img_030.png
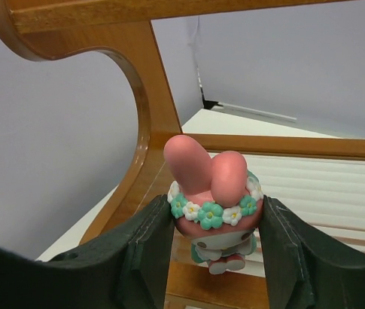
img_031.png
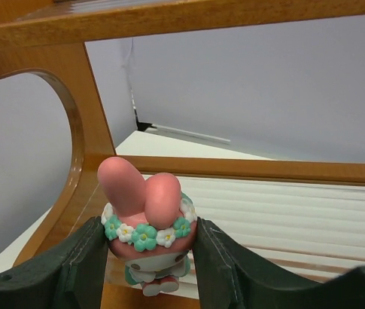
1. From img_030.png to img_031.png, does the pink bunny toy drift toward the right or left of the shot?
left
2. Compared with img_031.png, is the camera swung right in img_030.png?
no
